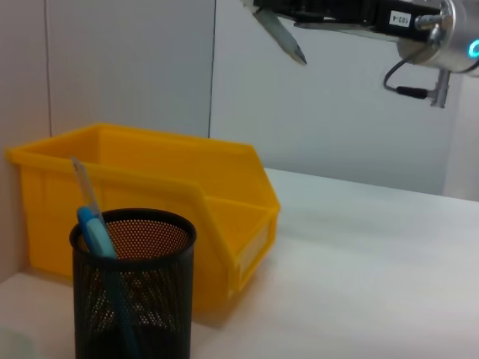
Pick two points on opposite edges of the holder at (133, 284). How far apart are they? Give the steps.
Physical span ~ 7.6 cm
Edges: (74, 283), (192, 283)
Span in the image = 192 - 74 = 118 px
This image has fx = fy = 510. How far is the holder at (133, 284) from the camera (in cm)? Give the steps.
Distance = focal length * physical span / span in the image = 510 * 7.6 / 118 = 32.8 cm
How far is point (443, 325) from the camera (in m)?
0.442
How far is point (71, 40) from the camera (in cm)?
51.3
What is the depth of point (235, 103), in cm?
87.0
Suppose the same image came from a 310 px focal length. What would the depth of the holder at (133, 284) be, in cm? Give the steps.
Distance = focal length * physical span / span in the image = 310 * 7.6 / 118 = 20.0 cm
